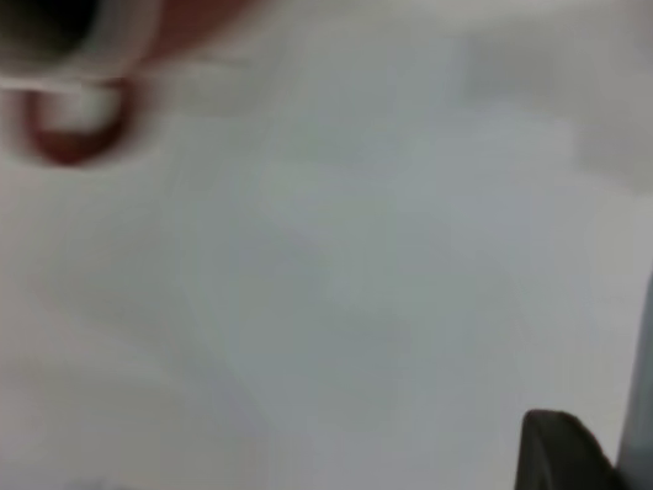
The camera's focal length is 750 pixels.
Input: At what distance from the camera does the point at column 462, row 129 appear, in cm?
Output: 25.2
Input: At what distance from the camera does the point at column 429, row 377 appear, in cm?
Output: 30.9
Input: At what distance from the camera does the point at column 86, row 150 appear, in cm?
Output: 31.3
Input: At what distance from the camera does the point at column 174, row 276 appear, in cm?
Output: 33.1
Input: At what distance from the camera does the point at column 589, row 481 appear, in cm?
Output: 10.0
